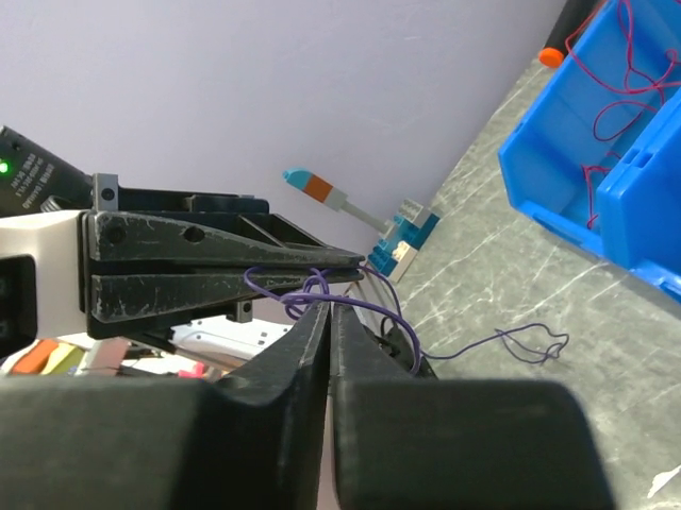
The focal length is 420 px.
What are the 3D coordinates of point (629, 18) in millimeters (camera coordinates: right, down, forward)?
(263, -220, 388)

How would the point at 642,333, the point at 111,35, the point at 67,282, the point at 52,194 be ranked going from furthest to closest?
the point at 111,35 → the point at 642,333 → the point at 52,194 → the point at 67,282

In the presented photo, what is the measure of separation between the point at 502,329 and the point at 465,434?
47.7 centimetres

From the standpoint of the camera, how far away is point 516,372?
43.3 centimetres

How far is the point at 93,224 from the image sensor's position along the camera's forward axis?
181 mm

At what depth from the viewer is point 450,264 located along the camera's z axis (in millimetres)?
602

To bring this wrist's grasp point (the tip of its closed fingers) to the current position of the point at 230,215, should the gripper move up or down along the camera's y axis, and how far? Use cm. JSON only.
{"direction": "up", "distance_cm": 4.0}

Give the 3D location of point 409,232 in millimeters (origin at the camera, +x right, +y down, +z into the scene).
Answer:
(98, -34, 684)

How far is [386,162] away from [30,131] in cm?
53.2

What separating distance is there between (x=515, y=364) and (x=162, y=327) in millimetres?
363

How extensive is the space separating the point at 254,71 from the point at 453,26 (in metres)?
0.318

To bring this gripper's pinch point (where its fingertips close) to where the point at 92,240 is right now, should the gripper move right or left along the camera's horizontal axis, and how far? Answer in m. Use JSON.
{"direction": "left", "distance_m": 0.107}

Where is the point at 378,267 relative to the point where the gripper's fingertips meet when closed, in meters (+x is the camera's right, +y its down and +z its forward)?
(0.053, 0.005, 0.537)

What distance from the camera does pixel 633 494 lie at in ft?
1.001

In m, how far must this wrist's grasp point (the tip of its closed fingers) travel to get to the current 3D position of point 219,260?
0.076

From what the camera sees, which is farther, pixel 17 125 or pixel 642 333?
pixel 17 125

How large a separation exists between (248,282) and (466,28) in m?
0.635

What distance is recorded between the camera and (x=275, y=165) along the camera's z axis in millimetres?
679

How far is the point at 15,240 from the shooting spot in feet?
0.584

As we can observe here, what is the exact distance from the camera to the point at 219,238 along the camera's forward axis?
0.650ft

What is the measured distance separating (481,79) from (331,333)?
70.0cm

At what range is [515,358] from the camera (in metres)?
0.441

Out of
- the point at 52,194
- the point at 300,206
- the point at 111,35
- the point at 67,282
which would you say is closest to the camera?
the point at 67,282

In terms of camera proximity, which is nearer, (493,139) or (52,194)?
(52,194)

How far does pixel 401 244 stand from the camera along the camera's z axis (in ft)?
2.259

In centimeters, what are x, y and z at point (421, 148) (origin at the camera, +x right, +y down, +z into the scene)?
(12.5, -18.1, 71.9)

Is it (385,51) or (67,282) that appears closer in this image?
(67,282)
